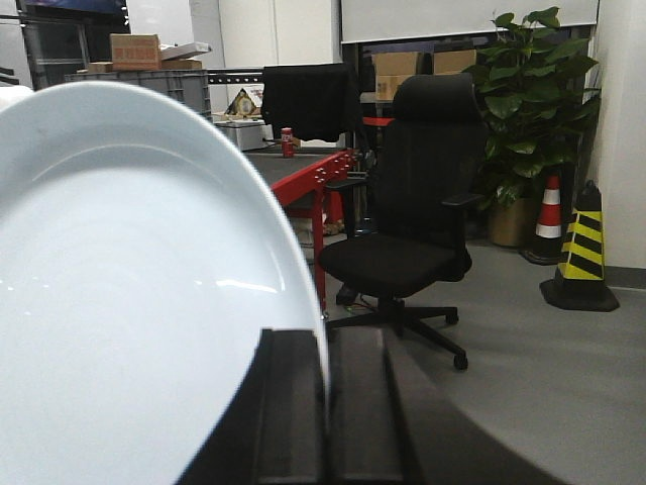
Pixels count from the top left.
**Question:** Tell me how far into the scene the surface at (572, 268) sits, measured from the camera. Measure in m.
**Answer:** 2.37

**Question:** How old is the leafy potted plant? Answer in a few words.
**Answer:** Can't tell from the photo.

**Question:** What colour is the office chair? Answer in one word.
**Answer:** Black

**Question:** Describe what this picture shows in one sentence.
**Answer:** A round white plate is held up close to the camera in a workshop-like room with an office chair, a red-framed table, a leafy plant and two safety cones behind it.

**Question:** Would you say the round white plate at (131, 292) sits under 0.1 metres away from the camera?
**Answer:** no

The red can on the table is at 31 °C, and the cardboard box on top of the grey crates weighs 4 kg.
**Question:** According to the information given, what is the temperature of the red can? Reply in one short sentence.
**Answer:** The red can is at 31 °C.

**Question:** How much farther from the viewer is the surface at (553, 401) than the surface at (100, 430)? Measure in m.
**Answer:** 1.60

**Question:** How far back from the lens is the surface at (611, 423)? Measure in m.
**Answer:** 1.64

